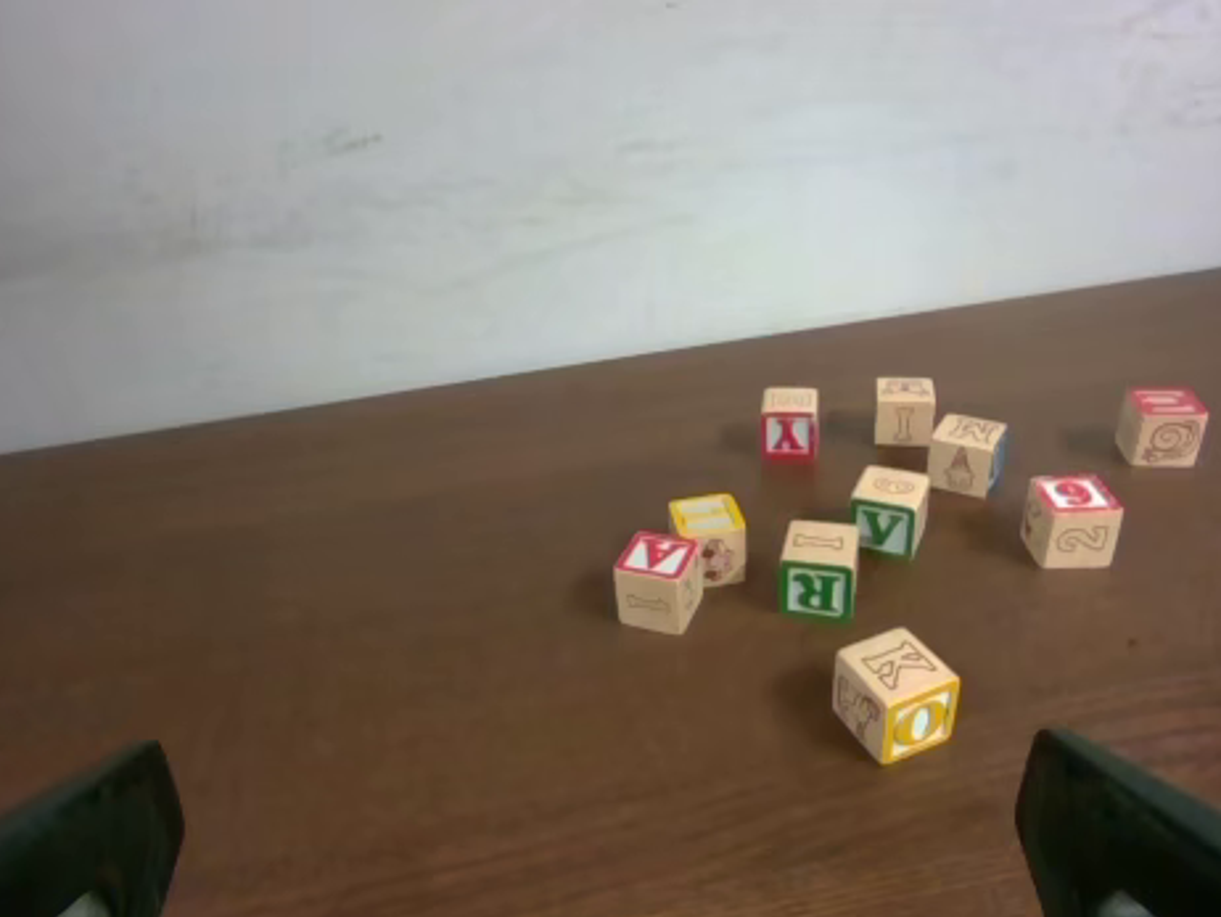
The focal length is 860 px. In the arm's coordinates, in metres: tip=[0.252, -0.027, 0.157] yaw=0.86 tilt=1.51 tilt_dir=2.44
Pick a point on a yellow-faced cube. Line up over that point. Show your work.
Yellow-faced cube: pixel (894, 693)
Going straight down, the gripper lands: below the picture
Error right in the picture ≈ 0.086 m
Error up in the picture ≈ 0.149 m
Picture right, in the arm's axes = (cos(yaw), sin(yaw)) = (cos(0.86), sin(0.86)) = (0.652, 0.758)
Picture up, in the arm's axes = (-sin(yaw), cos(yaw)) = (-0.758, 0.652)
Move = error right * picture right + error up * picture up = 0.086 * (0.652, 0.758) + 0.149 * (-0.758, 0.652) = (-0.057, 0.162) m
New position = tip + move = (0.252, -0.027) + (-0.057, 0.162) = (0.195, 0.135) m
Length of the move = sqrt((-0.057)^2 + 0.162^2) = 0.172 m
Lined up to begin with (within 0.02 m)? 0.172 >= 0.02, so no
